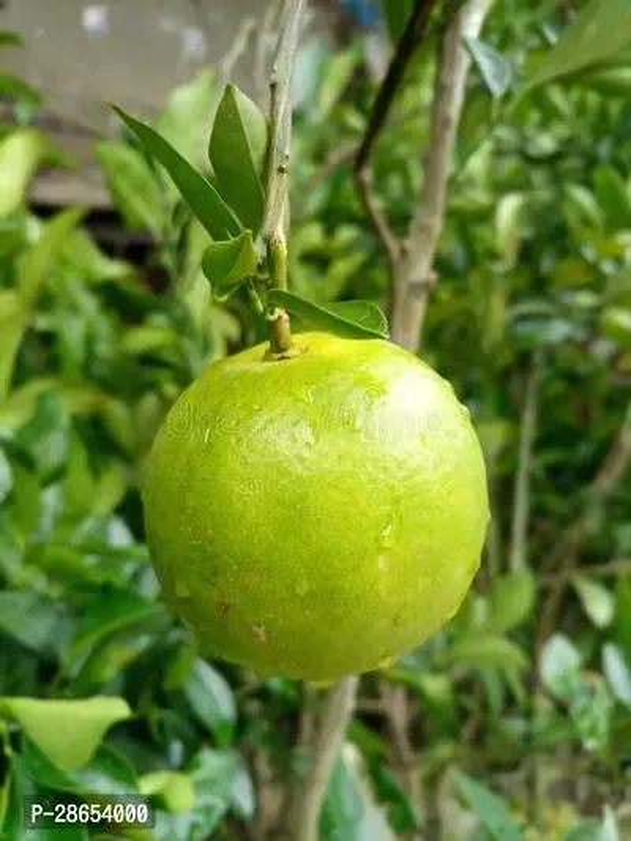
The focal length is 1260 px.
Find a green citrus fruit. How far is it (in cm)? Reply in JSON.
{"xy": [317, 507], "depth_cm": 24.5}
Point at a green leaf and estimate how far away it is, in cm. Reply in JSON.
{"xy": [240, 155], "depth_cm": 25.8}
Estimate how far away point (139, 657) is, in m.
0.39
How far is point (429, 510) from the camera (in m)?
0.25
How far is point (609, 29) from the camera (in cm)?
30.9
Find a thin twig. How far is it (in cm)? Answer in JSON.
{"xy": [524, 469], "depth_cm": 57.9}
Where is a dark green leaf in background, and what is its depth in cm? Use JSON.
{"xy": [212, 701], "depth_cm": 39.2}
